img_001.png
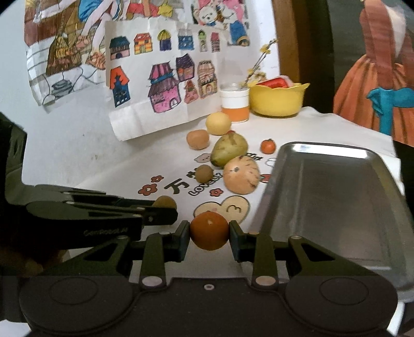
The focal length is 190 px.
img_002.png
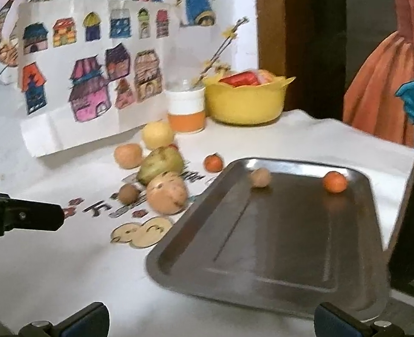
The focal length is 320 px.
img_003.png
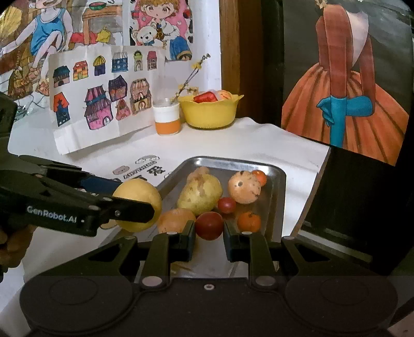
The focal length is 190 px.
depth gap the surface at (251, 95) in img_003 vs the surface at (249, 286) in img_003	68.9 centimeters
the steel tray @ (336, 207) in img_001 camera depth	20.6 centimeters
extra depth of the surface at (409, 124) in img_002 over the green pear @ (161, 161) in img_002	38.7 centimeters
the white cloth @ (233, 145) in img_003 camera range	50.3 centimeters
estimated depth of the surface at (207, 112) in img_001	51.7 centimeters
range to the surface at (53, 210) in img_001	9.6 centimeters
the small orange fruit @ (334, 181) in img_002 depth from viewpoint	39.3 centimeters
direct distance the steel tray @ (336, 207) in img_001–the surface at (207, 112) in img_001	41.5 centimeters
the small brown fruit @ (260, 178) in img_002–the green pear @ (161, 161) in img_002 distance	13.2 centimeters
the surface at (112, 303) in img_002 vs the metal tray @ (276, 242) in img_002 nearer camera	the surface at (112, 303) in img_002
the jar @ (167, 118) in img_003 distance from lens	54.7 centimeters
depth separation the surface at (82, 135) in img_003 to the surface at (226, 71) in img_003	23.9 centimeters
